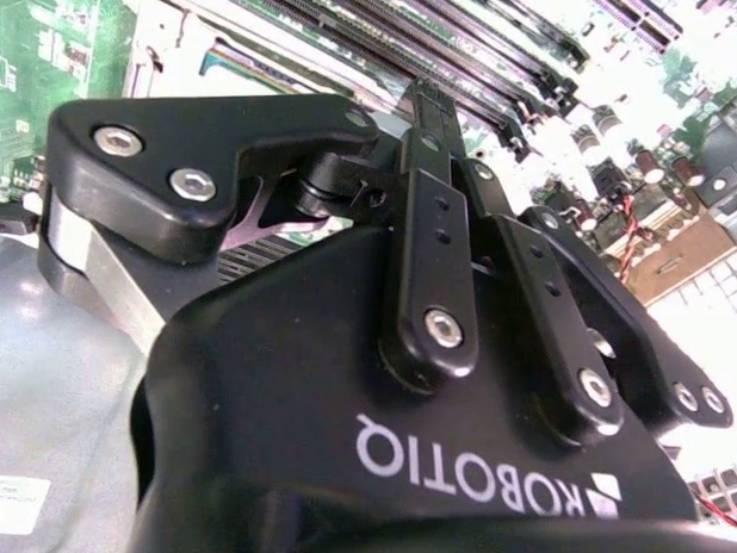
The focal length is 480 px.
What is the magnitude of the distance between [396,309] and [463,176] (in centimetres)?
5.8

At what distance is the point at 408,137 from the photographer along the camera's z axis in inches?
4.29

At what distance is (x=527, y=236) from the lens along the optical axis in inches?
3.71

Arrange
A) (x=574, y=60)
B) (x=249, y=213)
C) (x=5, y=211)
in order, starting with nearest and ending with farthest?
(x=249, y=213) < (x=574, y=60) < (x=5, y=211)

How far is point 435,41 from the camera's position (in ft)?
0.475

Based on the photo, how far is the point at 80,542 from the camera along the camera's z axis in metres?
0.151

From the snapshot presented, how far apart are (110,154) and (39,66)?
122 millimetres

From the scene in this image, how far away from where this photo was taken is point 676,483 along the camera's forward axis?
0.072m

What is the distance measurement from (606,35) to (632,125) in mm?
38

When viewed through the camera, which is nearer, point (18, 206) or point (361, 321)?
point (361, 321)

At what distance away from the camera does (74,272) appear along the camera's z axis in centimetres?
8.1

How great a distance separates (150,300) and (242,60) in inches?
4.21

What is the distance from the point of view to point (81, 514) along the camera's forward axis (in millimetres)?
155

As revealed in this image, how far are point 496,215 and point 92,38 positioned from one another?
137 mm

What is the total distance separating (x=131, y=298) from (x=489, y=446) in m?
0.054

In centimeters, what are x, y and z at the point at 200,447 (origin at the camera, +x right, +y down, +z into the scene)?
(-1.7, 1.7, 4.7)

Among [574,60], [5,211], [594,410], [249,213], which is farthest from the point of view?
[5,211]

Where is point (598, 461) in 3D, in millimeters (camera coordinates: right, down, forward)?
(33, 27, 67)

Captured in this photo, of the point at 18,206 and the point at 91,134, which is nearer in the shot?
the point at 91,134

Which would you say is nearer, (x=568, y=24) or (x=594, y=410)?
(x=594, y=410)

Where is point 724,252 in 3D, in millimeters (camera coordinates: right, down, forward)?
(128, -9, 168)

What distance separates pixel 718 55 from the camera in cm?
15.2

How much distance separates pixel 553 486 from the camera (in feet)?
0.199
